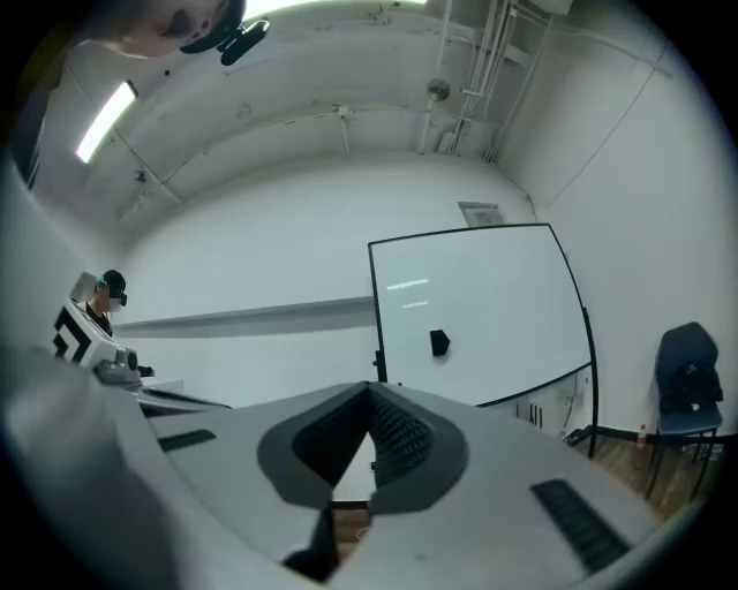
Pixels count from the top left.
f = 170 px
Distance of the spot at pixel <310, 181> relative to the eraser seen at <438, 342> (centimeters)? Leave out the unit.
168.6

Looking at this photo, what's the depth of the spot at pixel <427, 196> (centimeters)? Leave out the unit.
134.5

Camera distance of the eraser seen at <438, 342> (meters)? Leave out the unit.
0.705

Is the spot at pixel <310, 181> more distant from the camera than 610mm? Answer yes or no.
Yes

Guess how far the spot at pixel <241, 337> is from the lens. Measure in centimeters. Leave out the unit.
105.4

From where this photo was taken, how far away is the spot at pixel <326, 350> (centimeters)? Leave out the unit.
105.6

